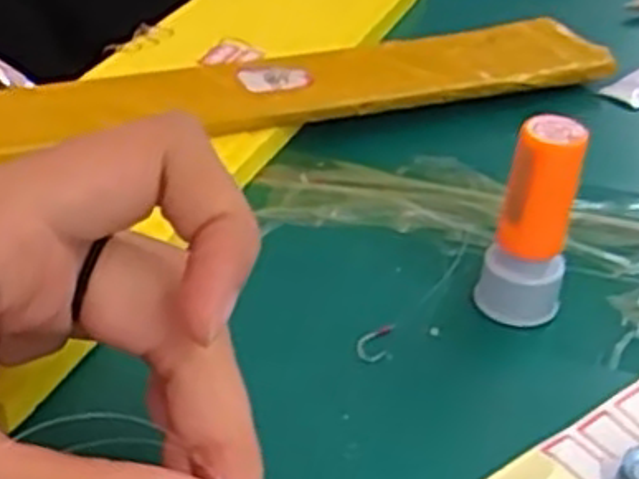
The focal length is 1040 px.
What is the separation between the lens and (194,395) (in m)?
0.218

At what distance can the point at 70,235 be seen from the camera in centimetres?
19.9

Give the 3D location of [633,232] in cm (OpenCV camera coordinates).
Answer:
(10.4, -0.2, 35.3)

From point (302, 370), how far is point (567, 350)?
0.079m

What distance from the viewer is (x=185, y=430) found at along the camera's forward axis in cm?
21.9

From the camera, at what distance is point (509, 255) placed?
12.12 inches

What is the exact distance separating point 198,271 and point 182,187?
17 millimetres

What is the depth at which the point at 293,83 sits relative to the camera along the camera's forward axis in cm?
40.7

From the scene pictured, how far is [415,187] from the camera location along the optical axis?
36.9 cm

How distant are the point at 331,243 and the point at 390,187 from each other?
39 millimetres

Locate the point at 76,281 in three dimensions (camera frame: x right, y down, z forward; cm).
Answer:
(-5.1, 0.9, 21.4)

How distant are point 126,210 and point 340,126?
0.209 m

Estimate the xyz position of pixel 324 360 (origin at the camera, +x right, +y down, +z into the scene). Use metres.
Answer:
(0.001, 0.035, 0.293)

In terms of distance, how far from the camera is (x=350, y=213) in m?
0.359

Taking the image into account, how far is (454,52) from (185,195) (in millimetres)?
264

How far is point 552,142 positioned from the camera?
28.8 cm

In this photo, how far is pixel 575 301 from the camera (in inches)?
12.78

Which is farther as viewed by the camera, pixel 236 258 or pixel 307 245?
pixel 307 245

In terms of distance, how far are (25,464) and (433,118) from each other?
25.8 cm
